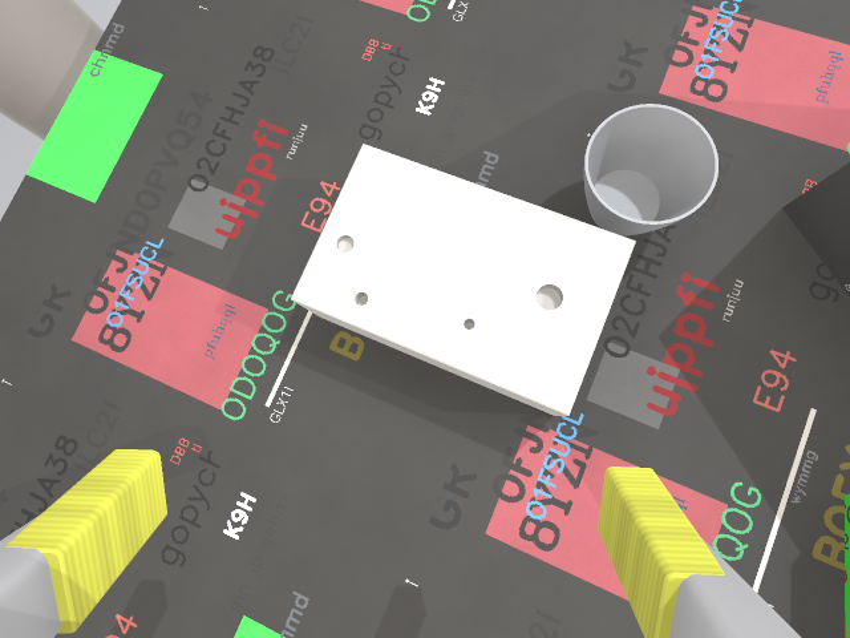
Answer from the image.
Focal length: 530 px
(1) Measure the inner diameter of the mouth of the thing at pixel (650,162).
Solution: 4.7 centimetres
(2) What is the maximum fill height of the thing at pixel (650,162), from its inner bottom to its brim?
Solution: 3.8 centimetres
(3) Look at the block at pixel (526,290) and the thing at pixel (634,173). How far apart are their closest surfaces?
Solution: 0.6 centimetres
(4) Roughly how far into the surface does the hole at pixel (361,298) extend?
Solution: 0.6 centimetres
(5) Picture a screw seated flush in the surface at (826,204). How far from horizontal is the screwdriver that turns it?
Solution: 0 degrees
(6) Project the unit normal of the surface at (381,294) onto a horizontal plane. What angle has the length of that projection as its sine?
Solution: 0 degrees
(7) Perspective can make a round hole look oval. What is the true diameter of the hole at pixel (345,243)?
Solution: 0.7 centimetres
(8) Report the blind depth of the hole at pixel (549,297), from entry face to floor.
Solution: 0.6 centimetres
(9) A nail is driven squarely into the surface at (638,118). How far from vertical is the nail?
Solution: 81 degrees
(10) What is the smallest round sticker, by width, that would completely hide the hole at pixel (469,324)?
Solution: 0.4 centimetres
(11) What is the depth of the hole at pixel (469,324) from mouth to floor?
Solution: 0.8 centimetres
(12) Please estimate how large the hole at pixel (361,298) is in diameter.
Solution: 0.5 centimetres
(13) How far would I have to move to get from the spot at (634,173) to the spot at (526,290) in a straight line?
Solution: 9.1 centimetres
